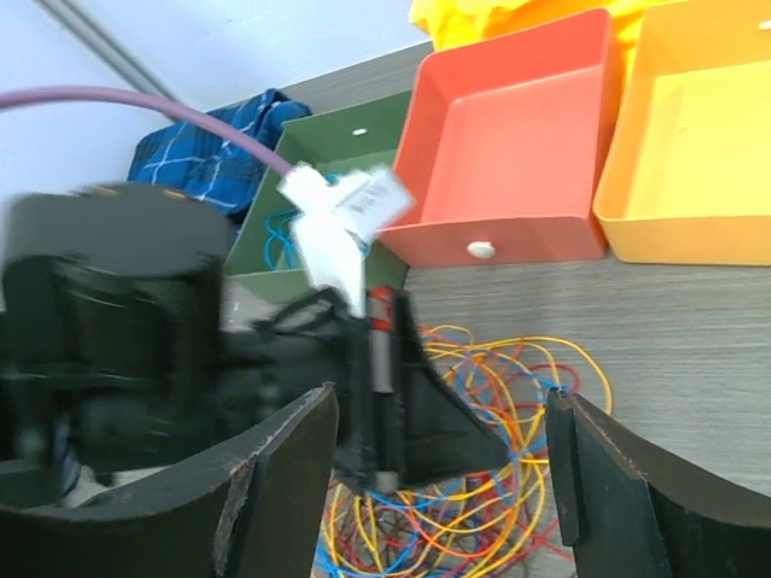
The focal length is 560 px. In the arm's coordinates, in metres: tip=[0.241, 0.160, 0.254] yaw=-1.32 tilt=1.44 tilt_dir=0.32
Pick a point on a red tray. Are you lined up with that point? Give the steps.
Red tray: pixel (511, 120)
Where the gripper would land if lowered vertically: (634, 555)
Gap right in the picture ~ -0.044 m
Gap up in the picture ~ 0.389 m
Picture right, in the arm's axes = (cos(yaw), sin(yaw)) = (cos(-1.32), sin(-1.32)) = (0.248, -0.969)
Picture up, in the arm's axes = (-sin(yaw), cos(yaw)) = (0.969, 0.248)
Move = gap right * picture right + gap up * picture up = -0.044 * (0.248, -0.969) + 0.389 * (0.969, 0.248) = (0.366, 0.139) m
Goal = tip + move = (0.241, 0.160) + (0.366, 0.139) = (0.607, 0.299) m
Distance to move = sqrt(0.366**2 + 0.139**2) = 0.392 m
Lined up (within 0.02 m)? 0.392 >= 0.02, so no
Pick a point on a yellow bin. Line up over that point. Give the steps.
Yellow bin: pixel (757, 155)
Where the gripper would land if lowered vertically: (634, 555)
Gap right in the picture ~ 0.135 m
Gap up in the picture ~ 0.267 m
Picture right, in the arm's axes = (cos(yaw), sin(yaw)) = (cos(-1.32), sin(-1.32)) = (0.248, -0.969)
Picture up, in the arm's axes = (-sin(yaw), cos(yaw)) = (0.969, 0.248)
Move = gap right * picture right + gap up * picture up = 0.135 * (0.248, -0.969) + 0.267 * (0.969, 0.248) = (0.292, -0.065) m
Goal = tip + move = (0.241, 0.160) + (0.292, -0.065) = (0.533, 0.095) m
Distance to move = sqrt(0.292**2 + (-0.065)**2) = 0.299 m
Lined up before moving (within 0.02 m)? 0.299 >= 0.02, so no
